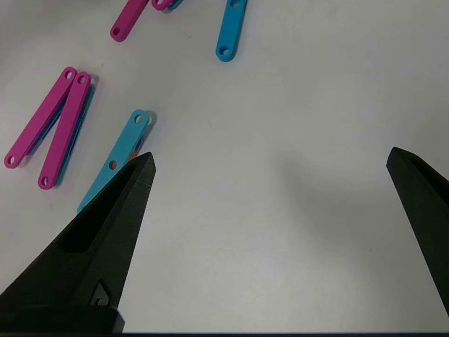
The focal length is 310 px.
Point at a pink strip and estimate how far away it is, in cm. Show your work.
Pixel: (49, 106)
Endpoints: (8, 167), (74, 69)
Size in the image = √((74 − 8)² + (167 − 69)²) = 118 px
True size ≈ 12.8 cm
Distance from the camera = focal length × true size ÷ size in the image = 310 × 12.8 ÷ 118 = 33.6 cm
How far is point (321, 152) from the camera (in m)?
0.249
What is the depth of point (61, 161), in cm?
31.1
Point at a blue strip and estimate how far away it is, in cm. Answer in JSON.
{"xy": [132, 136], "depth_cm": 28.9}
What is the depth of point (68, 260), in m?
0.073
